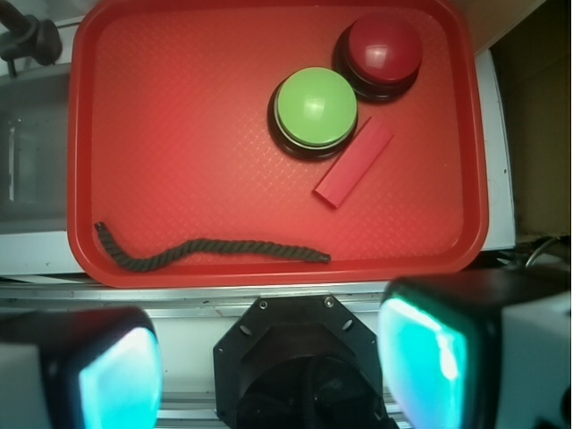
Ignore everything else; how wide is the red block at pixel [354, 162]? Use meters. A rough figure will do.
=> I'd estimate 0.03 meters.
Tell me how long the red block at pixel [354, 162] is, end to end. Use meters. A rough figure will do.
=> Roughly 0.10 meters.
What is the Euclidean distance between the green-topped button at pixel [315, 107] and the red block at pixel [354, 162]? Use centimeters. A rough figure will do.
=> Estimated: 7 centimeters.
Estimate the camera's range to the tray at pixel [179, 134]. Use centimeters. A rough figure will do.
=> The tray at pixel [179, 134] sits about 31 centimeters away.
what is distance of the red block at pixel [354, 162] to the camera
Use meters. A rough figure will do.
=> Somewhere near 0.29 meters.
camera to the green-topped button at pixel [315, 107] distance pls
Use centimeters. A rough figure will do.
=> Looks like 27 centimeters.
